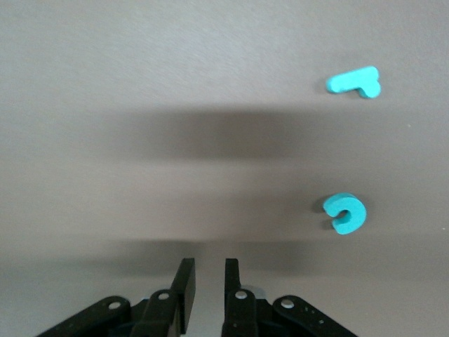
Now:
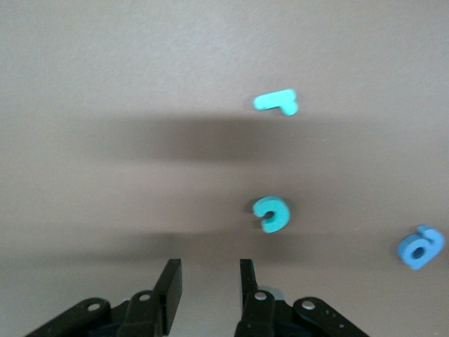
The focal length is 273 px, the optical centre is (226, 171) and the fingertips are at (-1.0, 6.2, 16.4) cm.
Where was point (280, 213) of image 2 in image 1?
[356, 211]
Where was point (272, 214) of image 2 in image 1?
[346, 213]
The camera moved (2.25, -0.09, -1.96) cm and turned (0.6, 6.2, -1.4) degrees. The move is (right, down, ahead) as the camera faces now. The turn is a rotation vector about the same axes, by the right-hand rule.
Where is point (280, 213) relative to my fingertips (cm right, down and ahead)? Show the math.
Same point in image 1: (356, 211)
Lens distortion: small
With the camera's turn undone = (356, 211) rotated by (-0.6, -6.2, 1.4) degrees = (321, 215)
Parallax in x = 321 − 280 = 41 px
Pixels from centre = 321 − 226 = 95 px
Depth = (focal length × move right − pixels from centre × move ahead) ÷ parallax = (273 × 2.25 − 95 × (-1.96)) ÷ 41 = (614.25 − (-186.2)) ÷ 41 = 800.45 ÷ 41 = 19.5 cm
Right of the camera = (x − centre x) × depth ÷ focal length = (280 − 226) × 19.5 ÷ 273 = 3.9 cm
Down from the camera = (y − centre y) × depth ÷ focal length = (213 − 171) × 19.5 ÷ 273 = 3.0 cm
From the fingertips = (right, down, depth) − fingertips = (3.9, 3.0, 19.5) − (-1.0, 6.2, 16.4) = (4.9, -3.2, 3.1) cm
Would closing now pinch that exact spot? no
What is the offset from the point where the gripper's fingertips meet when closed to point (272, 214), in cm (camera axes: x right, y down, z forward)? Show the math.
Same point in image 1: (346, 213)
Lens distortion: small
With the camera's turn undone = (346, 213) rotated by (-0.6, -6.2, 1.4) degrees = (311, 217)
Parallax in x = 311 − 272 = 39 px
Pixels from centre = 311 − 226 = 85 px
Depth = (focal length × move right − pixels from centre × move ahead) ÷ parallax = (273 × 2.25 − 85 × (-1.96)) ÷ 39 = (614.25 − (-166.6)) ÷ 39 = 780.85 ÷ 39 = 20.0 cm
Right of the camera = (x − centre x) × depth ÷ focal length = (272 − 226) × 20.0 ÷ 273 = 3.4 cm
Down from the camera = (y − centre y) × depth ÷ focal length = (214 − 171) × 20.0 ÷ 273 = 3.2 cm
From the fingertips = (right, down, depth) − fingertips = (3.4, 3.2, 20.0) − (-1.0, 6.2, 16.4) = (4.4, -3.0, 3.6) cm
Would closing now pinch that exact spot? no
